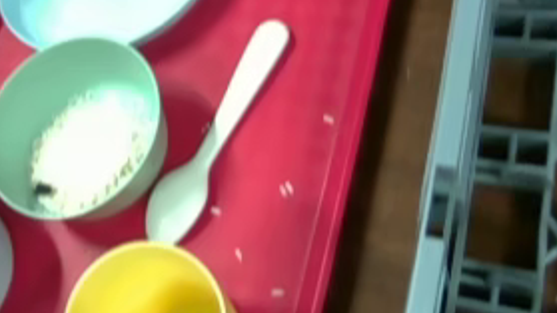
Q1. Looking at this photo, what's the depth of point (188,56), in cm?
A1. 42.5 centimeters

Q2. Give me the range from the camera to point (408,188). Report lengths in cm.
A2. 36.9 centimeters

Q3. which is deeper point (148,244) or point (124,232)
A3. Point (124,232)

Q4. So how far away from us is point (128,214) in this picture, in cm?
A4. 39.4 centimeters

